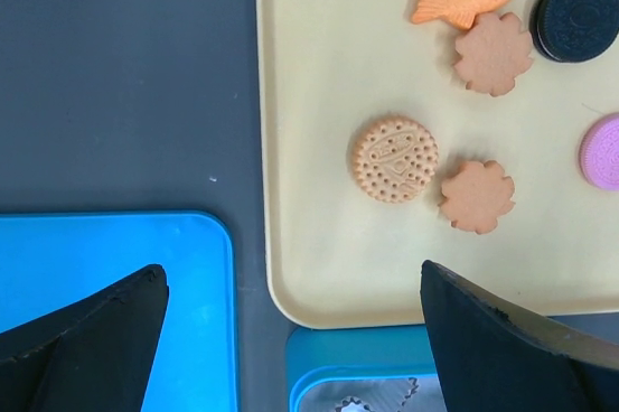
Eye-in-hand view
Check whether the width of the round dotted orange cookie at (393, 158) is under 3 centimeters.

No

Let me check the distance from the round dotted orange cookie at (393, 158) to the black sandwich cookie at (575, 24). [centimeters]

12 centimeters

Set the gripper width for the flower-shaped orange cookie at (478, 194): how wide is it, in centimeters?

4 centimeters

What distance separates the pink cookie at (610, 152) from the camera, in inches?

10 inches

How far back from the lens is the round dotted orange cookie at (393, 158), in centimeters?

25 centimeters

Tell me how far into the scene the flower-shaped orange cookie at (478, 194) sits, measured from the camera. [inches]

10 inches

